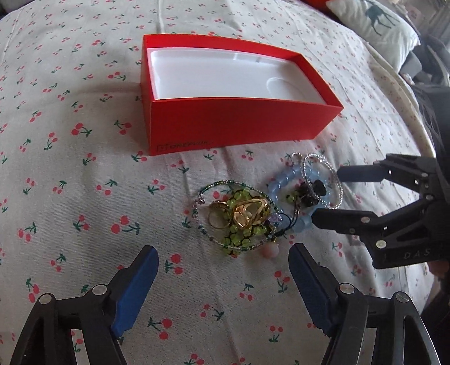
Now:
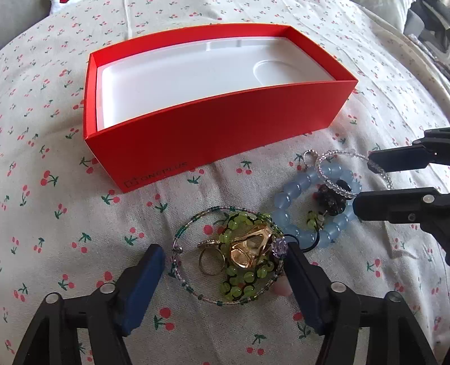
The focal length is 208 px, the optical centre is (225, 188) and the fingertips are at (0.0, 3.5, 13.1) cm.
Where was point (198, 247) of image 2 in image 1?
[210, 205]
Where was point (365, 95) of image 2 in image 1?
[347, 120]
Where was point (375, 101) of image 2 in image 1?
[355, 126]
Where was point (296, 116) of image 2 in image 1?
[292, 125]
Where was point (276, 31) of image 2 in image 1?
[287, 55]
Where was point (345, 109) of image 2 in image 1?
[329, 128]
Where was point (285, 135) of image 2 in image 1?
[280, 138]
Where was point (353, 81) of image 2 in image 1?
[340, 108]
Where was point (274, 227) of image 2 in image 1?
[269, 200]
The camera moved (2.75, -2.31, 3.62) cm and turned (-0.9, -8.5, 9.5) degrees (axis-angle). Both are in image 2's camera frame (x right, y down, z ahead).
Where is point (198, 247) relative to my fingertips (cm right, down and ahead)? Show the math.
In image 1: (210, 205)
Lens distortion: small
With the camera's turn undone = (210, 205) rotated by (0.9, 8.5, -9.5) degrees = (244, 201)
Parallax in x = 244 - 198 = 46 px
Pixels from centre = 244 - 225 = 19 px
Depth = (focal length * move right - pixels from centre * move ahead) / parallax = (208 * 2.75 - 19 * 3.62) / 46 = (572 - 68.78) / 46 = 503.22 / 46 = 10.9 cm
Right of the camera = (x - centre x) * depth / focal length = (198 - 225) * 10.9 / 208 = -1.4 cm
Down from the camera = (y - centre y) * depth / focal length = (247 - 188) * 10.9 / 208 = 3.1 cm
Offset = (right, down, depth) - fingertips = (-1.4, 3.1, 10.9) - (0.0, 3.5, 13.1) = (-1.4, -0.4, -2.2) cm
Would the fingertips close on that exact spot? yes
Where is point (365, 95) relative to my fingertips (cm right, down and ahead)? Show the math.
In image 1: (347, 120)
Lens distortion: too large to triangulate
Depth ~ 19.2 cm
Right of the camera ~ 17.1 cm
Down from the camera ~ -11.5 cm
Offset = (right, down, depth) - fingertips = (17.1, -11.5, 19.2) - (0.0, 3.5, 13.1) = (17.1, -15.0, 6.1) cm
Would the fingertips close on that exact spot? no
